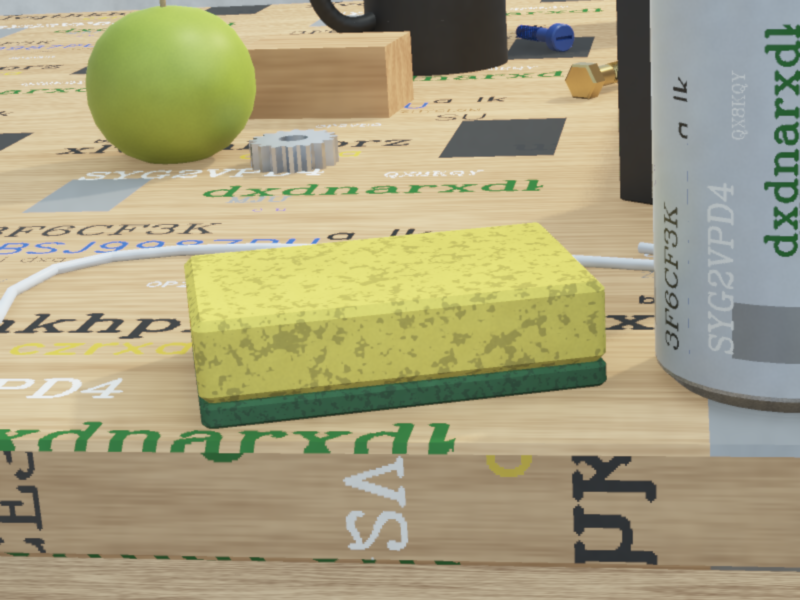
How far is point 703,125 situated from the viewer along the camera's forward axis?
35.3 cm

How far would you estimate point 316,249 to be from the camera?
16.69 inches

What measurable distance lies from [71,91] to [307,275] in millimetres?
493

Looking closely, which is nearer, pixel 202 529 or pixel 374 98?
pixel 202 529

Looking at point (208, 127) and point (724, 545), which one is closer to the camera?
point (724, 545)

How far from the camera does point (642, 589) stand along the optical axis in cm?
208.1

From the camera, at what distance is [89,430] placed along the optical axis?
1.248 feet

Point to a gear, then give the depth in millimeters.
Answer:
(294, 151), 633 millimeters

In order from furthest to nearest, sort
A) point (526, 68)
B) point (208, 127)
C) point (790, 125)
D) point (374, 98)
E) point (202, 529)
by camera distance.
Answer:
point (526, 68) > point (374, 98) > point (208, 127) > point (202, 529) > point (790, 125)

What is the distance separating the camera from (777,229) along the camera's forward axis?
34.9 centimetres

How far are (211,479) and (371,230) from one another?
187 millimetres

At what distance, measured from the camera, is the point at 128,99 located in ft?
2.069

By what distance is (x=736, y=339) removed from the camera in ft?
1.185

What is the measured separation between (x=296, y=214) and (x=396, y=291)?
192 millimetres

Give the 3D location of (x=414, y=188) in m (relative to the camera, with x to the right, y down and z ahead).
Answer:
(0.005, -0.041, 0.598)

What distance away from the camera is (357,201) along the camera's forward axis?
1.915 feet

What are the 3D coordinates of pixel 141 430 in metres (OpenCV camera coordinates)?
(-0.060, 0.030, 0.378)

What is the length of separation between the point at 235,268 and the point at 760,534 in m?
0.145

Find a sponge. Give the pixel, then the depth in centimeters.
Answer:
(391, 324), 37.5 centimeters
